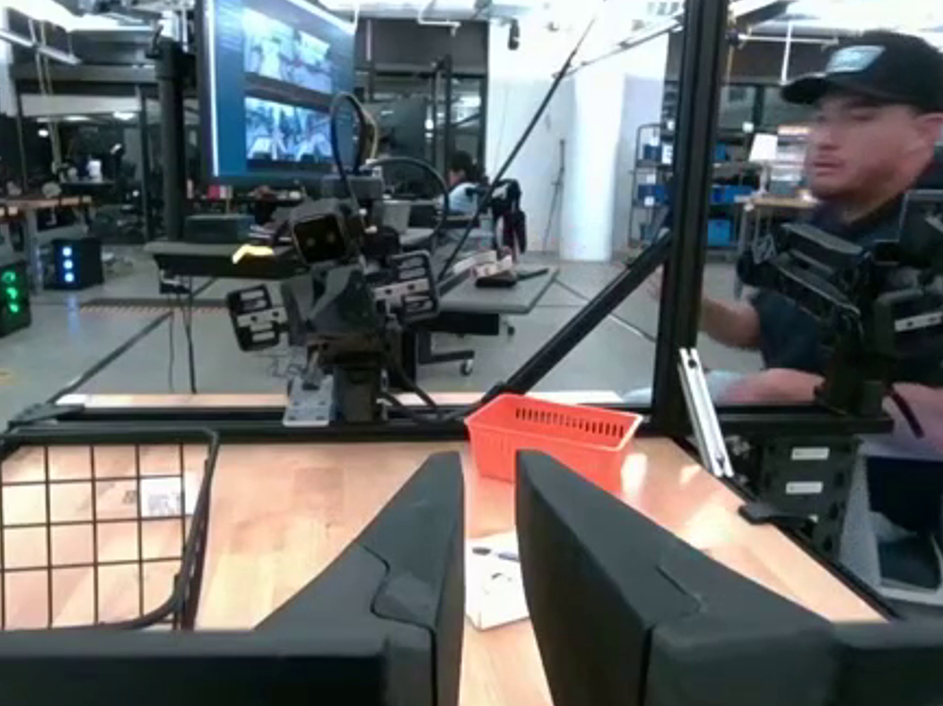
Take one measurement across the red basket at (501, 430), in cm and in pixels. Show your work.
Actual size ≈ 14.8 cm
Edges: (469, 430), (626, 456)
Size in pixels = √((626 - 469)² + (456 - 430)²) = 159 px
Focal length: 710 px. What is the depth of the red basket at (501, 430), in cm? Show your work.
Depth = focal length · actual size / size in pixels = 710 · 14.8 / 159 = 66.1 cm
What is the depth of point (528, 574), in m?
0.096
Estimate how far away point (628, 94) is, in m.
4.681
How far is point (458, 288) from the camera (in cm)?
138.3
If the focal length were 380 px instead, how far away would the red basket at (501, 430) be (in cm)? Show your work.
Depth = focal length · actual size / size in pixels = 380 · 14.8 / 159 = 35.4 cm
